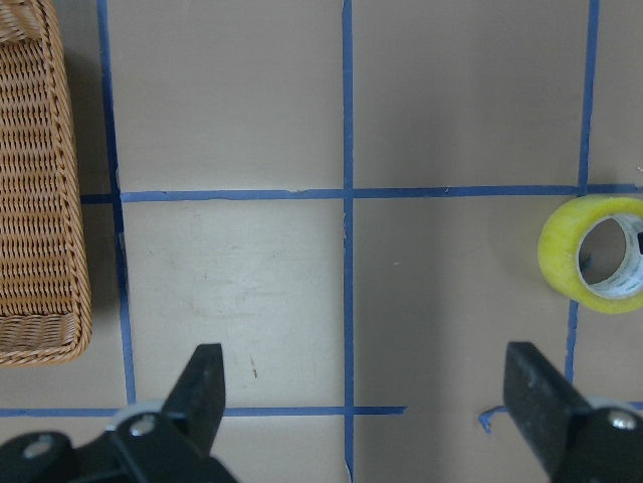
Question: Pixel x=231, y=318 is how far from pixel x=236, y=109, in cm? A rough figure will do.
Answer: My estimate is 21 cm.

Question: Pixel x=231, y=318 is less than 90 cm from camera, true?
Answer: Yes.

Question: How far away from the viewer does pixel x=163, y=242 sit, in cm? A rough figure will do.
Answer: About 48 cm from the camera.

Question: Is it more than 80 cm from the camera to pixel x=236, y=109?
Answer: No.

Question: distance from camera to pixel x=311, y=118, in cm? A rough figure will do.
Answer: 46 cm.

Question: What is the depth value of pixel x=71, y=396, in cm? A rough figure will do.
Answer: The depth is 51 cm.

